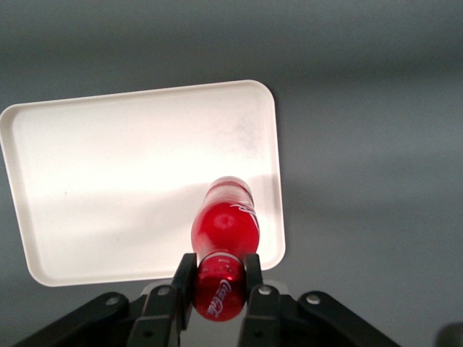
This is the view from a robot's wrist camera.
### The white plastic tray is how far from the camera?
39.4 centimeters.

